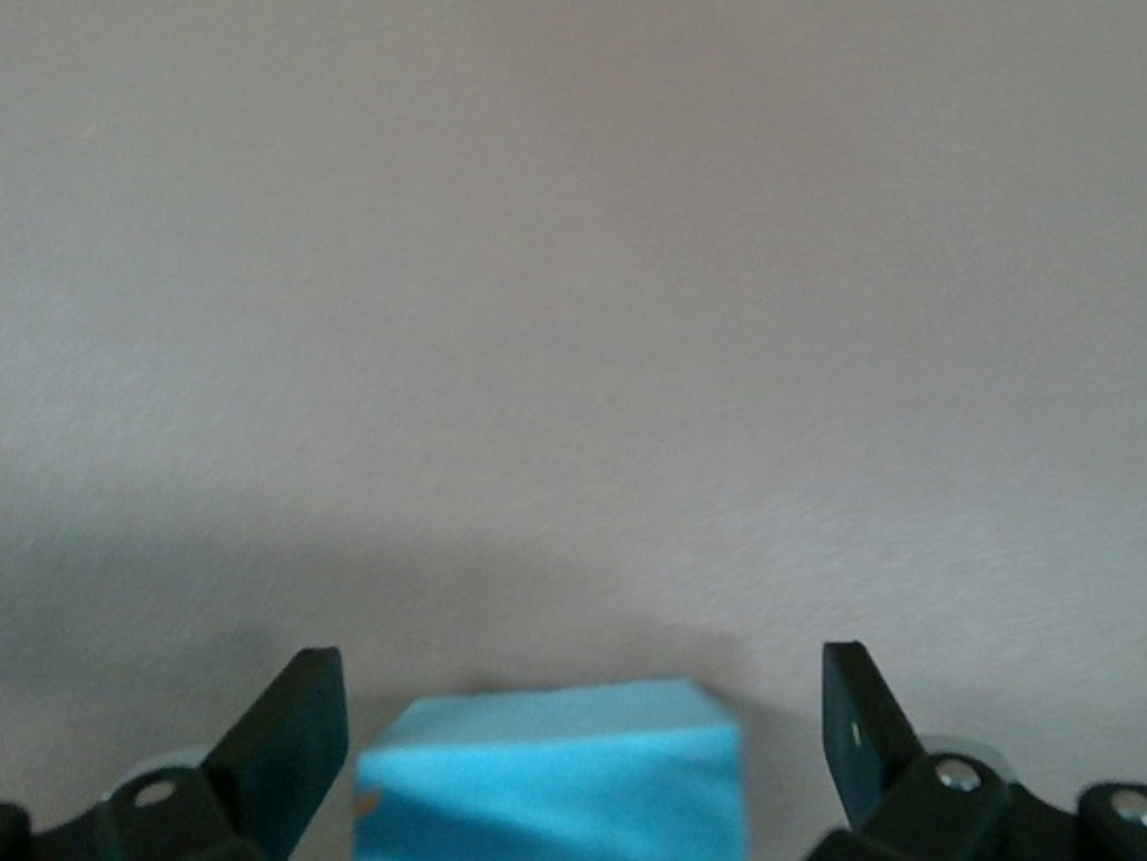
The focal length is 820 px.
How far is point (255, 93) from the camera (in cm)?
21.3
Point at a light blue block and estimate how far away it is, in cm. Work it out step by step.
Location: (599, 771)
Endpoints: (358, 770), (740, 770)
Span in pixels = 740 - 358 = 382 px
Real span ≈ 6.1 cm
Distance from the camera = focal length × real span / span in pixels = 820 × 6.1 / 382 = 13.1 cm
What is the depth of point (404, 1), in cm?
22.4
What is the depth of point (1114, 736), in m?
0.189
